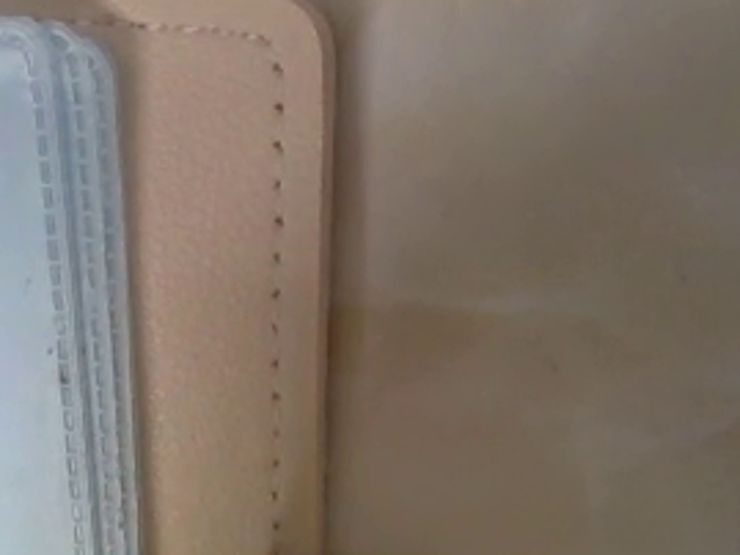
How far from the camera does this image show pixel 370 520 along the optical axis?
0.301ft

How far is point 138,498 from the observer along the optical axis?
0.09m

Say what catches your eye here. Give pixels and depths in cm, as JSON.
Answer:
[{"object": "floppy cover", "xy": [226, 259], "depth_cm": 8.8}]

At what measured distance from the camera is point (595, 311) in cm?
8.1

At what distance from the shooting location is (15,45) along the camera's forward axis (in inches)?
3.23

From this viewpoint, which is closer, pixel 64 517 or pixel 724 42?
pixel 724 42

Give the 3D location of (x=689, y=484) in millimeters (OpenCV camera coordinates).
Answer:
(23, 15, 82)

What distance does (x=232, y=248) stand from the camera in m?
0.09

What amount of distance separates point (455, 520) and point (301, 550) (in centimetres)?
1.4

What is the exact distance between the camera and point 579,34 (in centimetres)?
7.6

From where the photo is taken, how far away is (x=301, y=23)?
81mm

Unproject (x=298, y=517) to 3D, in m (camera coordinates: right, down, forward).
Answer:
(-0.006, 0.020, 0.092)

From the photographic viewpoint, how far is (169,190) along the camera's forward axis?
8.7cm

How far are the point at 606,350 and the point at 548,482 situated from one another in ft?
0.04

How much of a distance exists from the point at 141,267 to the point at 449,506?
0.103 ft
